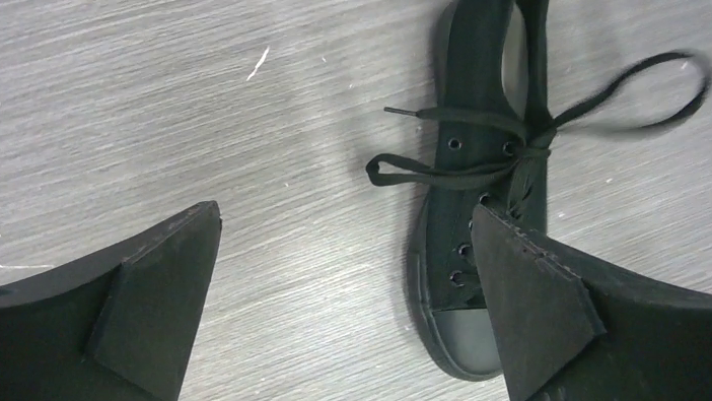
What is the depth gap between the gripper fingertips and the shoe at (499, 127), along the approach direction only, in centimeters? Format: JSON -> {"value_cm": 8.8}
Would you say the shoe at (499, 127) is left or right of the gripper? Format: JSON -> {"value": "right"}
